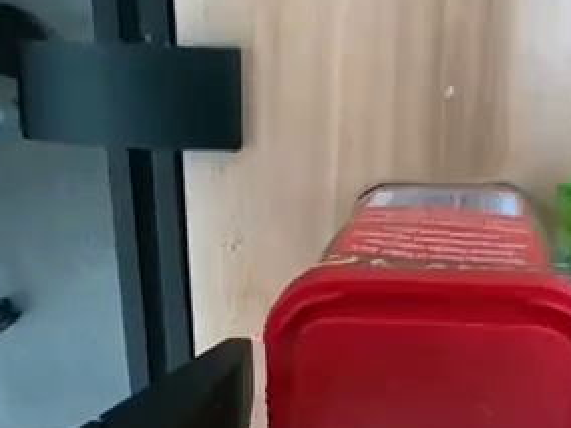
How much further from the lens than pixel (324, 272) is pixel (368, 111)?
7.2 centimeters
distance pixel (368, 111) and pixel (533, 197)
4.5 centimeters
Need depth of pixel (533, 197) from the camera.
15.2 centimeters
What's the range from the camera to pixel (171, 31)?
16.8 centimeters
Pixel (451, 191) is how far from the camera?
14.2 centimeters
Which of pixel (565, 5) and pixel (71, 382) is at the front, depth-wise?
Pixel (565, 5)
